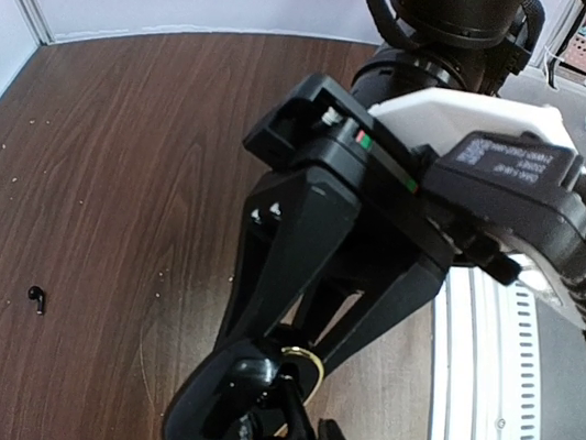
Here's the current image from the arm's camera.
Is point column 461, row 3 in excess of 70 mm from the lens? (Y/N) Y
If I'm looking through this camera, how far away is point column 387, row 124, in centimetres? 12.1 cm or so.
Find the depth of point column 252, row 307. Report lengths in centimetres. 11.6 cm or so.
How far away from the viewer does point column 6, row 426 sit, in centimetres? It's about 26.2 cm away.
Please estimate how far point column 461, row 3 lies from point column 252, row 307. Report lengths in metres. Just about 0.132 m.
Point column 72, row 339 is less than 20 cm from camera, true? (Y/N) N
